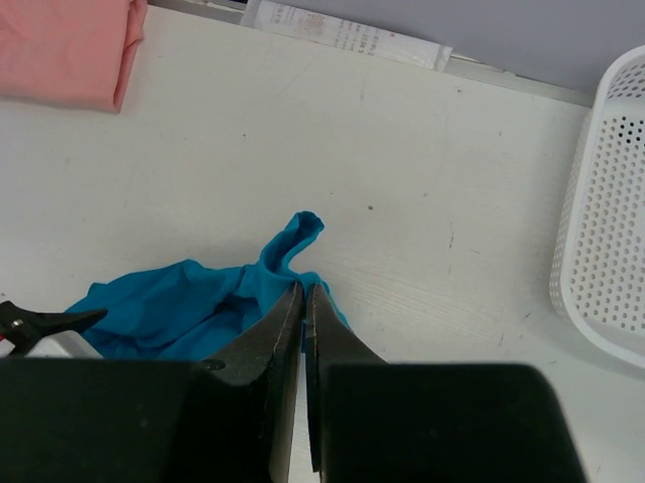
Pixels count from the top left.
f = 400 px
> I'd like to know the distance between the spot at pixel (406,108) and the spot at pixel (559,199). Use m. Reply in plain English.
About 0.233 m, straight-line.
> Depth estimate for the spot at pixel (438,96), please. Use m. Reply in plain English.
It's 0.541 m away.
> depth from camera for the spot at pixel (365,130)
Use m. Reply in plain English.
It's 0.543 m away.
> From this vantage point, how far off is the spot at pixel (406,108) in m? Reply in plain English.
About 0.543 m from the camera.
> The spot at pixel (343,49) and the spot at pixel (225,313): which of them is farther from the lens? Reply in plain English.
The spot at pixel (343,49) is further.
